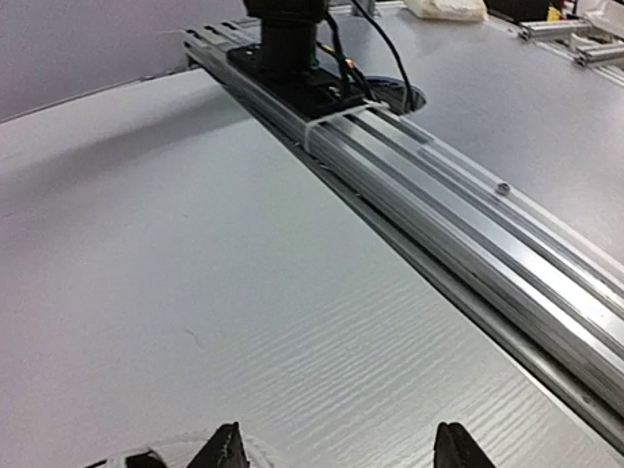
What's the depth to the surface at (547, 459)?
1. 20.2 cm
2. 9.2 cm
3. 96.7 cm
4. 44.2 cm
1
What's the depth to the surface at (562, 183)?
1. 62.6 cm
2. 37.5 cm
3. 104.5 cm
2
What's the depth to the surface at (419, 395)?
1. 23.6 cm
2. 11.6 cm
1
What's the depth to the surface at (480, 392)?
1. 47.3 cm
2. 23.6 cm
2
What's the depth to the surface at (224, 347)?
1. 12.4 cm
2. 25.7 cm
2
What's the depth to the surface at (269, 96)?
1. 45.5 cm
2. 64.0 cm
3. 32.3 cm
1
